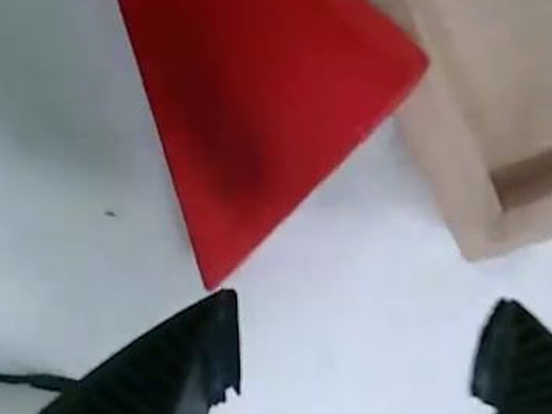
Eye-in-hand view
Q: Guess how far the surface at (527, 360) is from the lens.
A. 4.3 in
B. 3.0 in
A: A. 4.3 in
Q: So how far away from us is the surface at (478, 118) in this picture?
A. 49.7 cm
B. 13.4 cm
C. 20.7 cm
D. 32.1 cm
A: B. 13.4 cm
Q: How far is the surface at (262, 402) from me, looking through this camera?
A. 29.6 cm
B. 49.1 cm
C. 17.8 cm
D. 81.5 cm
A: C. 17.8 cm
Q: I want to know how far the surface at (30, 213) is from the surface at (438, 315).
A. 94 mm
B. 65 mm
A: A. 94 mm
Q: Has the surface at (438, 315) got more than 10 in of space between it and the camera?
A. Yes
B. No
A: B. No
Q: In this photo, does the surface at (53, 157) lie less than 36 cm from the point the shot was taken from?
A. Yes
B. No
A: A. Yes
